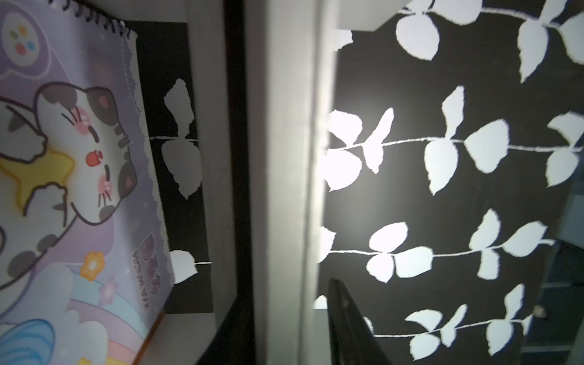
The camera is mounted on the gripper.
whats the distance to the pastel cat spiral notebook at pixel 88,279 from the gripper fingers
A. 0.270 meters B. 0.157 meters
B. 0.157 meters
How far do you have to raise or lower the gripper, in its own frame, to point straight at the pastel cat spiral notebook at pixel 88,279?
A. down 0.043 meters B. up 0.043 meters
A. down 0.043 meters
